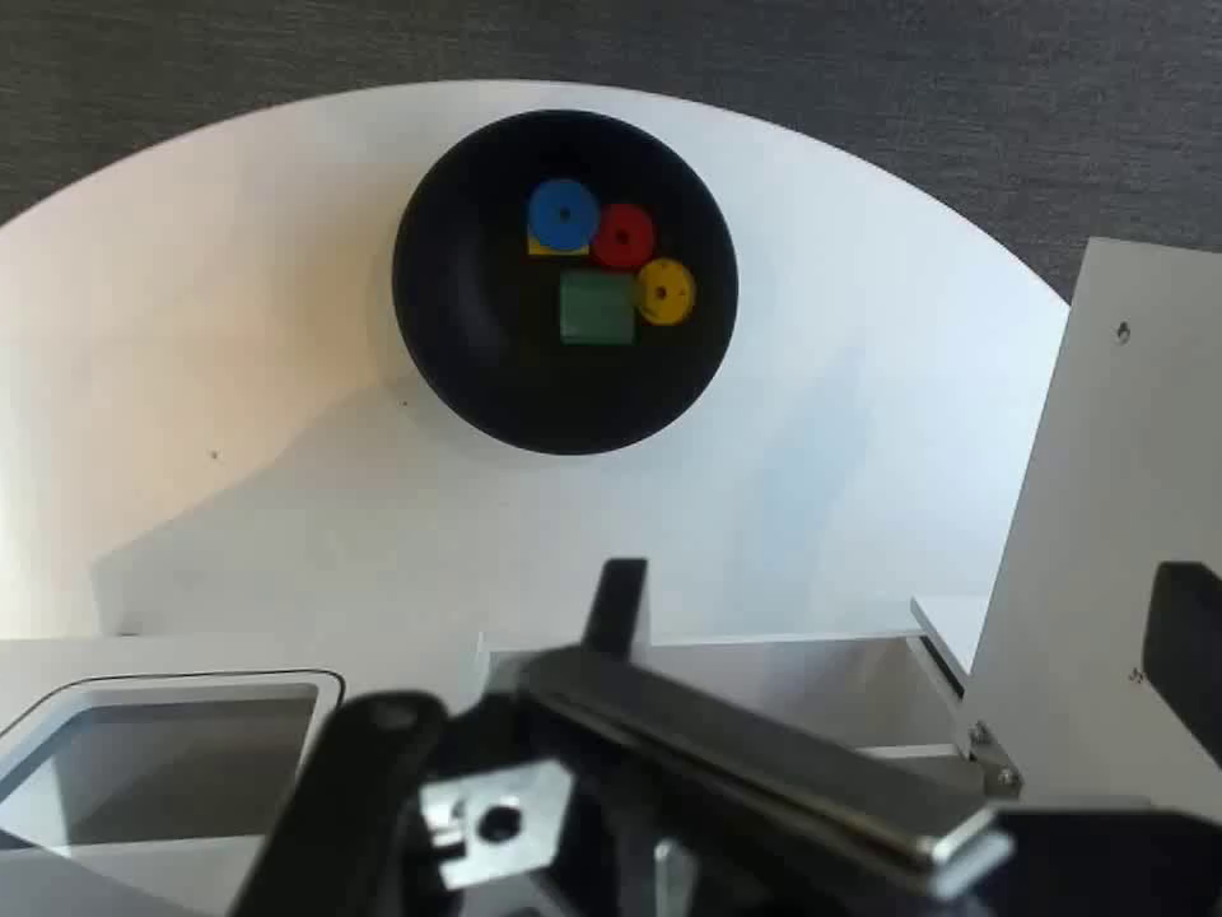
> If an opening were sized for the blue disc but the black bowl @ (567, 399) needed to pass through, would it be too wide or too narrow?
too narrow
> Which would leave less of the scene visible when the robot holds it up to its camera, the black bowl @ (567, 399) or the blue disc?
the black bowl
